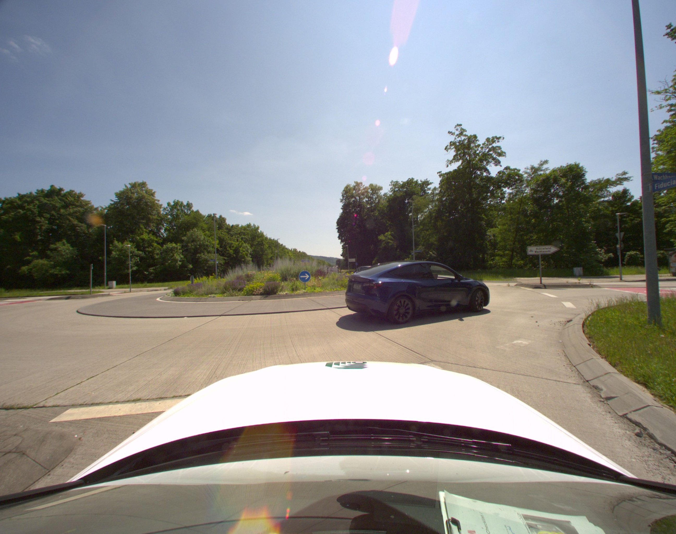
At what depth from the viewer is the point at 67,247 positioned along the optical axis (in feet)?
125

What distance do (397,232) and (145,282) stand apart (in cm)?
4946

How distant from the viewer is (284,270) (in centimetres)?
1588

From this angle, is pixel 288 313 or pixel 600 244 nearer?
pixel 288 313

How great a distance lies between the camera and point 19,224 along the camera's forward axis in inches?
1525

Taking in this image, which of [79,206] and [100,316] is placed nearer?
[100,316]

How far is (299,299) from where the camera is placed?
1084 centimetres

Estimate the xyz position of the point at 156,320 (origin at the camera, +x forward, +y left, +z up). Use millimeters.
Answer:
(7685, 5658, -1636)

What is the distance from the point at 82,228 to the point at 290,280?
162ft

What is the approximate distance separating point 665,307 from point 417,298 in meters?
5.21

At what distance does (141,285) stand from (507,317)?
44050mm

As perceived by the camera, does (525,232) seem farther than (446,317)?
Yes

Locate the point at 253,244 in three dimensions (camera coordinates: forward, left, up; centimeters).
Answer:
(7280, 2571, 581)

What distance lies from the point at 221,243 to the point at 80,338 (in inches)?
2231

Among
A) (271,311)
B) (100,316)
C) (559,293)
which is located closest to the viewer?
(271,311)

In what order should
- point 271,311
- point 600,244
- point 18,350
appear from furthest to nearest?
point 600,244 > point 271,311 > point 18,350

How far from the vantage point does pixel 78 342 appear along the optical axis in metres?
5.59

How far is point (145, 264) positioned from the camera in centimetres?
4174

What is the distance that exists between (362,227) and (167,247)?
39.6 metres

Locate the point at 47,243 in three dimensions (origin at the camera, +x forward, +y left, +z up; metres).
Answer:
(42.98, 50.09, 3.62)

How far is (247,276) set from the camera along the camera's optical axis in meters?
14.8

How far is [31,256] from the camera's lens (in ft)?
129

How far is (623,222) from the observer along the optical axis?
37167 mm
